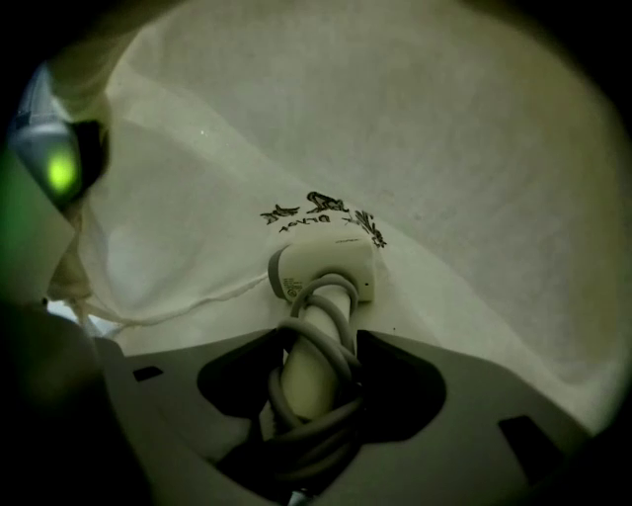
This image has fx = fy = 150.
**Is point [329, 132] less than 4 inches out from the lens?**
no

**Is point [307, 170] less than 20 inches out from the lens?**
yes

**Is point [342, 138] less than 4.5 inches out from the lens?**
no

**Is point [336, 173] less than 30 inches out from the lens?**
yes

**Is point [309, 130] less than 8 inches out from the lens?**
no

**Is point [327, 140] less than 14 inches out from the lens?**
yes

